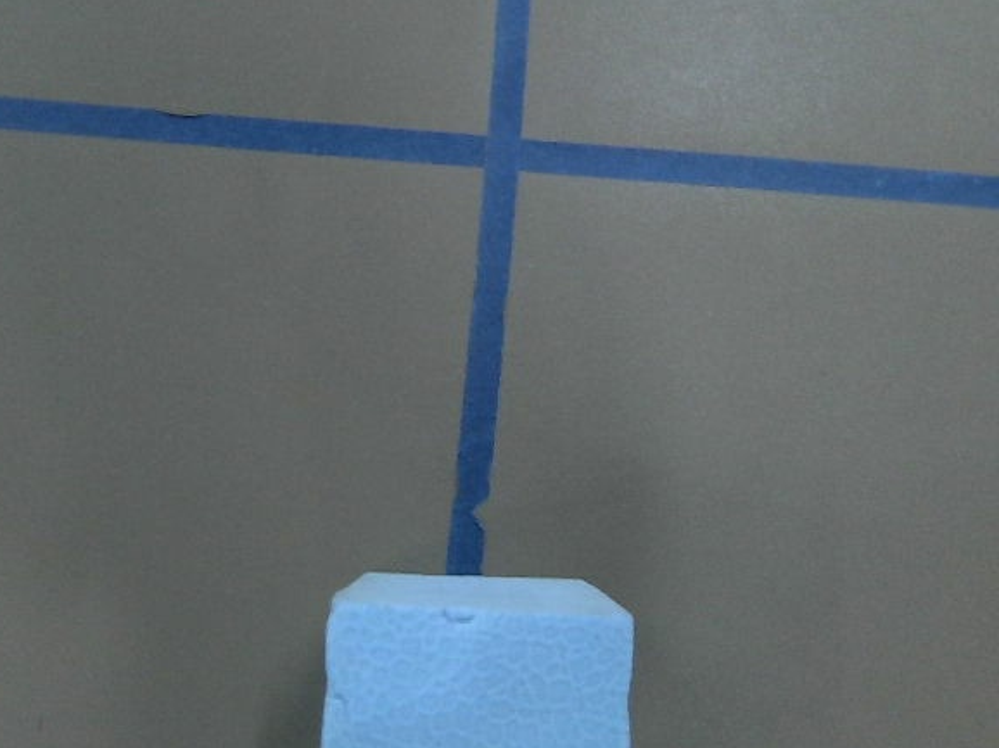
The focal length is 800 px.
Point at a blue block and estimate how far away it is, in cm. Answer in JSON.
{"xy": [474, 683], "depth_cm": 14.6}
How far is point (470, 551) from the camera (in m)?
0.212
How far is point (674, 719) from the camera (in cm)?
20.6
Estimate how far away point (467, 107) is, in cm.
22.9
